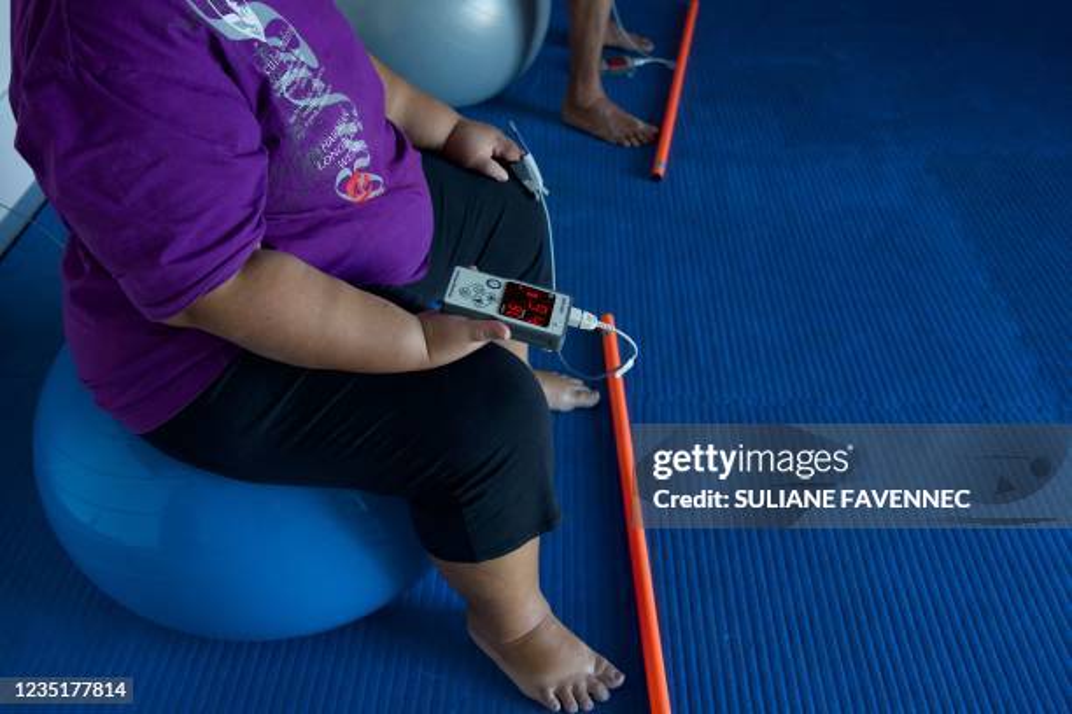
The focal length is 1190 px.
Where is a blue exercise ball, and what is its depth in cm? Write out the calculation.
Pixel: (209, 531)
Edges: (34, 461), (398, 594)
Apparent span = √((398 - 34)² + (594 - 461)²) = 388 px
Physical span ≈ 53.4 cm
Distance = focal length × physical span / apparent span = 1190 × 53.4 / 388 = 163.8 cm
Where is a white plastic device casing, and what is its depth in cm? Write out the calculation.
Pixel: (491, 301)
Edges: (447, 286), (564, 331)
Apparent span = √((564 - 447)² + (331 - 286)²) = 125 px
Physical span ≈ 16.3 cm
Distance = focal length × physical span / apparent span = 1190 × 16.3 / 125 = 155.2 cm
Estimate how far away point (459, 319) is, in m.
1.518
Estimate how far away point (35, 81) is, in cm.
128.1
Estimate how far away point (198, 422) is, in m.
1.542
